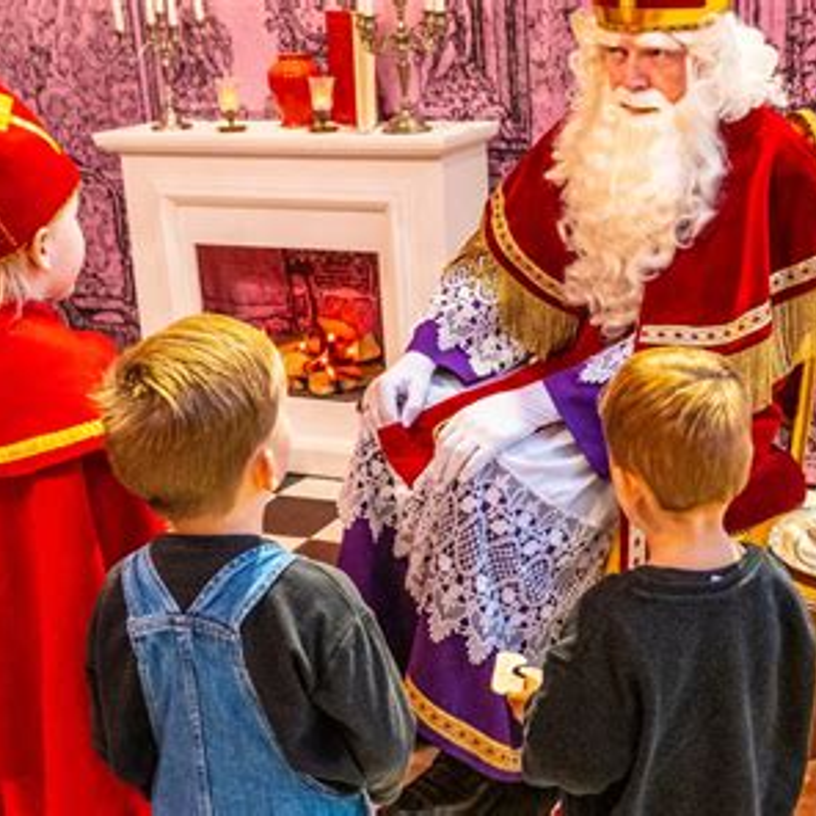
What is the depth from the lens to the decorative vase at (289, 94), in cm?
463.7
